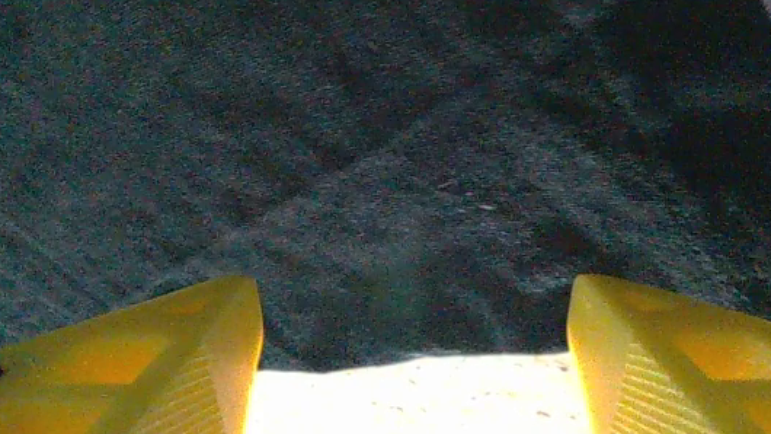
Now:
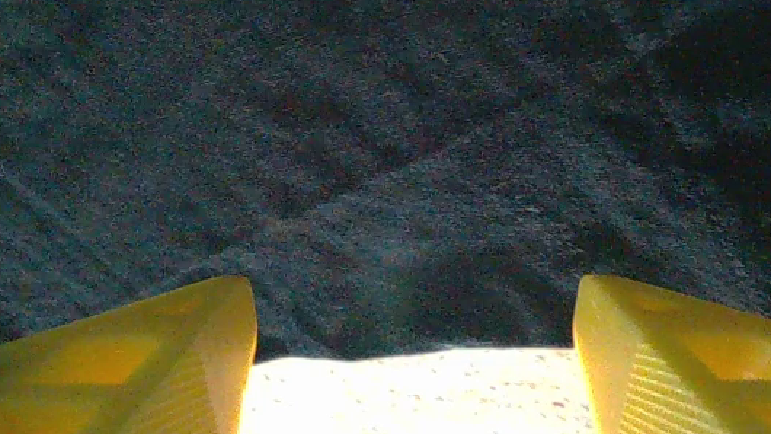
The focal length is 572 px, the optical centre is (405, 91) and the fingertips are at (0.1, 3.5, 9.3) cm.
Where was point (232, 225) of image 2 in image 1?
[189, 235]
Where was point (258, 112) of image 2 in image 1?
[197, 116]
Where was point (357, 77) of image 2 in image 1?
[288, 73]
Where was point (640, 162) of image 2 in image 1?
[592, 149]
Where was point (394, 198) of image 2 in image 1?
[344, 200]
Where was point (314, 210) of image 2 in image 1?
[266, 216]
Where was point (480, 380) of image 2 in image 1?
[460, 390]
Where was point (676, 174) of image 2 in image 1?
[631, 161]
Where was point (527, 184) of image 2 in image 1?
[476, 179]
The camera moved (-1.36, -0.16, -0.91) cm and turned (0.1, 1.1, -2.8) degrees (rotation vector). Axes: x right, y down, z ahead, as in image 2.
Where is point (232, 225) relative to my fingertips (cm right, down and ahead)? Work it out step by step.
In image 1: (189, 235)
Lens distortion: small
Without the rotation = (189, 235) rotated by (-0.1, -1.1, 2.8) degrees = (169, 226)
Shift in x = 169 - 232 = -63 px
Pixels from centre = 169 - 405 = -236 px
Depth = (focal length * move right - pixels from centre * move ahead) / shift = (572 * (-1.36) - (-236) * (-0.91)) / (-63) = (-777.92 - 214.76) / (-63) = -992.68 / (-63) = 15.8 cm
Right of the camera = (x - centre x) * depth / focal length = (232 - 405) * 15.8 / 572 = -4.8 cm
Down from the camera = (y - centre y) * depth / focal length = (225 - 91) * 15.8 / 572 = 3.7 cm
Offset = (right, down, depth) - fingertips = (-4.8, 3.7, 15.8) - (0.1, 3.5, 9.3) = (-4.9, 0.2, 6.5) cm
Between the fingers? no
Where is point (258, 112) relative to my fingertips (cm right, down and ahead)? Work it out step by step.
In image 1: (197, 116)
Lens distortion: small
Without the rotation = (197, 116) rotated by (-0.1, -1.1, 2.8) degrees = (183, 107)
Shift in x = 183 - 258 = -75 px
Pixels from centre = 183 - 405 = -222 px
Depth = (focal length * move right - pixels from centre * move ahead) / shift = (572 * (-1.36) - (-222) * (-0.91)) / (-75) = (-777.92 - 202.02) / (-75) = -979.94 / (-75) = 13.1 cm
Right of the camera = (x - centre x) * depth / focal length = (258 - 405) * 13.1 / 572 = -3.4 cm
Down from the camera = (y - centre y) * depth / focal length = (112 - 91) * 13.1 / 572 = 0.5 cm
Offset = (right, down, depth) - fingertips = (-3.4, 0.5, 13.1) - (0.1, 3.5, 9.3) = (-3.5, -3.0, 3.8) cm
Between the fingers? no
